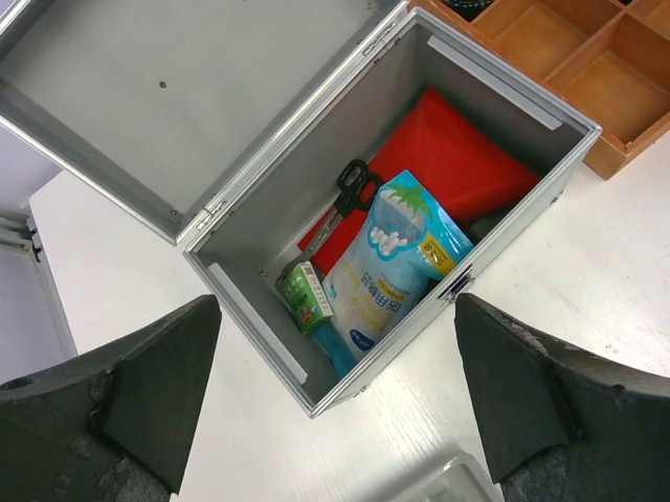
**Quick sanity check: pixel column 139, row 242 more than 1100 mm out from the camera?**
Nope.

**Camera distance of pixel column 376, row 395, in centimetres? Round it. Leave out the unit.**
36

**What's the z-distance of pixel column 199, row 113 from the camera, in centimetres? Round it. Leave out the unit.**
31

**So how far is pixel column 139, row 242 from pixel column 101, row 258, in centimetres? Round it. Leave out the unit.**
6

